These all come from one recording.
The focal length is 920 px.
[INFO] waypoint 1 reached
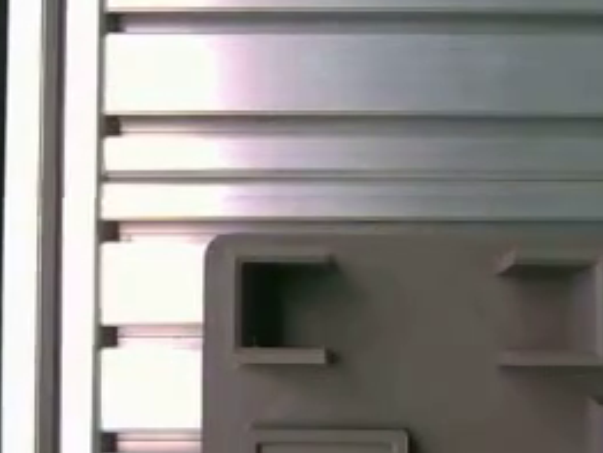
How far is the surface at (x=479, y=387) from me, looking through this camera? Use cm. 32.7 centimeters.
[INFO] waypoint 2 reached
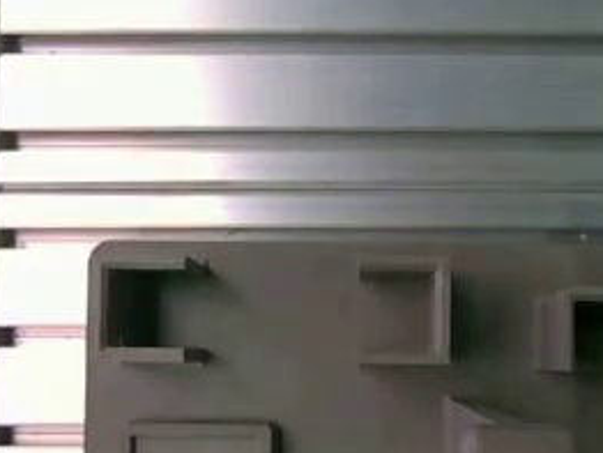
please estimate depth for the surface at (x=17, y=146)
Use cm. 39.1 centimeters.
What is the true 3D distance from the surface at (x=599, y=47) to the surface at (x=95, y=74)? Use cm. 20.6 centimeters.
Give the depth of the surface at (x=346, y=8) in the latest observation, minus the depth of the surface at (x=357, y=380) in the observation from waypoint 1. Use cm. 5.1 centimeters.
